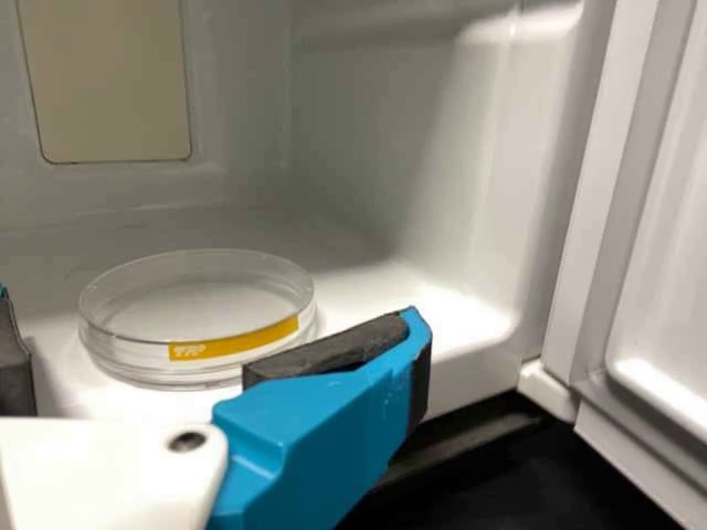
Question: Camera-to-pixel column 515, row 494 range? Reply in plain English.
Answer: Approximately 236 mm.

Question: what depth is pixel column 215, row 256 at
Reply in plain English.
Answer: 260 mm, roughly.

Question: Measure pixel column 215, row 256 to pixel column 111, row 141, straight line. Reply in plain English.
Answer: Around 170 mm, point to point.

